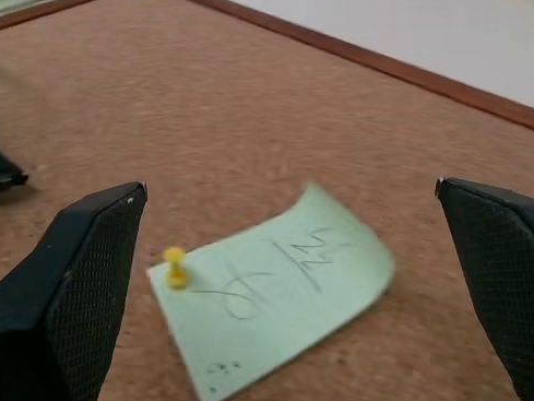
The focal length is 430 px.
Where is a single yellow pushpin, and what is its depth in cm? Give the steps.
Position in the image: (174, 268)
Endpoints: (173, 246), (176, 288)
Apparent span = √((176 − 173)² + (288 − 246)²) = 42 px
Actual span ≈ 1.4 cm
Depth = focal length × actual span ÷ apparent span = 430 × 1.4 ÷ 42 = 14.3 cm
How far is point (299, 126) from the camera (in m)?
0.212
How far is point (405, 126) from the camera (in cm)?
21.3
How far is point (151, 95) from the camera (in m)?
0.233
